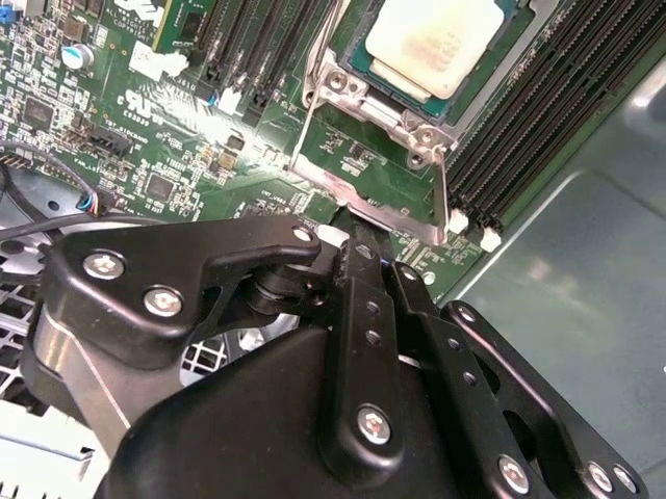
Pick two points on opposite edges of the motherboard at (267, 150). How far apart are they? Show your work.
True span ≈ 24.8 cm
Edge pixels: (43, 150), (574, 150)
Apparent span = 574 - 43 = 531 px
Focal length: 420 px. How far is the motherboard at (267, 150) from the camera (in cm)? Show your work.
Depth = focal length × true span / apparent span = 420 × 24.8 / 531 = 19.6 cm
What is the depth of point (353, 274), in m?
0.108
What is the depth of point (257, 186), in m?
0.201
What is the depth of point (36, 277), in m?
0.221
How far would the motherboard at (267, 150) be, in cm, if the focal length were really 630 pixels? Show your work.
Depth = focal length × true span / apparent span = 630 × 24.8 / 531 = 29.4 cm
